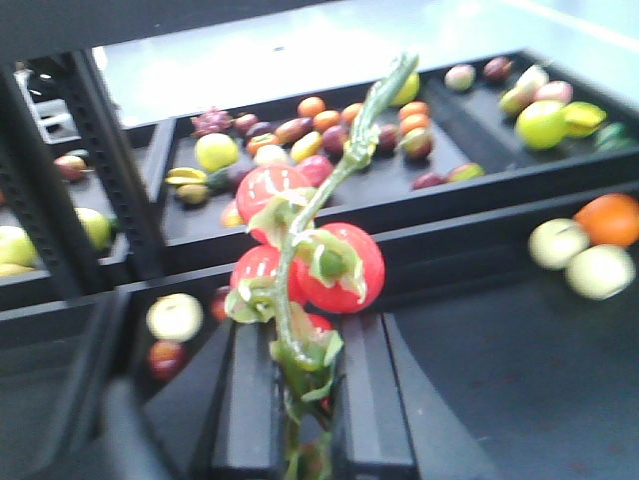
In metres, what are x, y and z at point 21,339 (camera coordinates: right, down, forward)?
(-0.528, 0.224, 0.918)

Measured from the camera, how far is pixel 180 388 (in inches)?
3.56

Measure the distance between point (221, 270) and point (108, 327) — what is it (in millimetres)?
210

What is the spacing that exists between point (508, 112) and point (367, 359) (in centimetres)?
141.0

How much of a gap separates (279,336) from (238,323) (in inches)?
0.41

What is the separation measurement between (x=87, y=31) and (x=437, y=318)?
26.70 inches

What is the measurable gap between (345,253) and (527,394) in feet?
2.248

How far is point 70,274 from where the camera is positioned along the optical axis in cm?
88.5

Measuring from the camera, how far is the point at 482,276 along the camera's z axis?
2.942ft

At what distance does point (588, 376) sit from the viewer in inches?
27.52

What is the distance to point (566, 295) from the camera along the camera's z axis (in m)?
0.830

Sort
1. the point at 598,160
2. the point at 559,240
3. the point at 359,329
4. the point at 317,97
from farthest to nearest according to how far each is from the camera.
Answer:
the point at 317,97 > the point at 598,160 > the point at 559,240 > the point at 359,329

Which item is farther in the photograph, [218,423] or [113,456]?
[218,423]

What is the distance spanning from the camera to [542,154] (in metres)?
1.207

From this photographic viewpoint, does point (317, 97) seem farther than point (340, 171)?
Yes

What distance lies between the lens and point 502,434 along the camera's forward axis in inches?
25.51

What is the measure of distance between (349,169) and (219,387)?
2.79 inches

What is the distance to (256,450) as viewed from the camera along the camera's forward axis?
0.084 meters

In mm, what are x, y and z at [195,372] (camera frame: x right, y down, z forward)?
(-22, 30, 96)

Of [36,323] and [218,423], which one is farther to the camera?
[36,323]

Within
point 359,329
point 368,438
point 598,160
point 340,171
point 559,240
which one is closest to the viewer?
point 368,438

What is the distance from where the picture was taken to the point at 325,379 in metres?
0.105

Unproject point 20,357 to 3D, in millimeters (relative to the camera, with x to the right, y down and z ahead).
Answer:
(-522, 253, 904)
